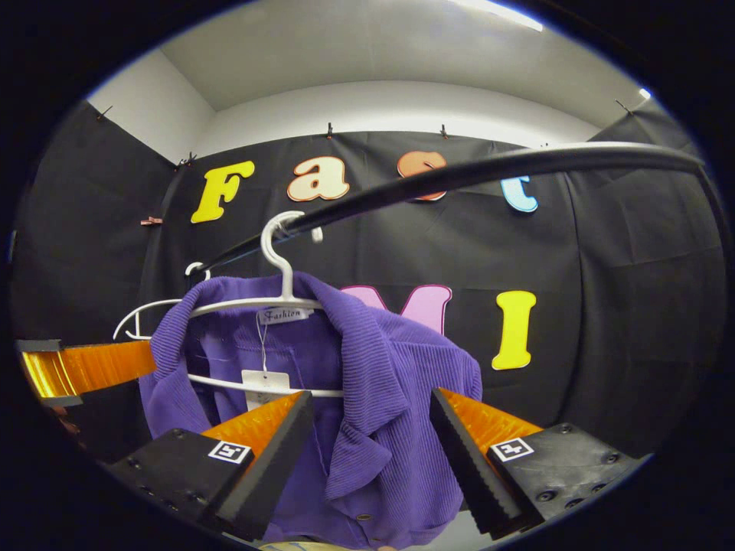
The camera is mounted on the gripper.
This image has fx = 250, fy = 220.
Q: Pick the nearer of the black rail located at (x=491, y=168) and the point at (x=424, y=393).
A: The black rail located at (x=491, y=168)
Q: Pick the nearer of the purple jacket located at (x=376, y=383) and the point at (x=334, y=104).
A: The purple jacket located at (x=376, y=383)
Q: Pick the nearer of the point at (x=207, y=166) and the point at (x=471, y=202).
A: The point at (x=471, y=202)
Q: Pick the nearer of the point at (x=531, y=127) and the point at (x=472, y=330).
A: The point at (x=472, y=330)
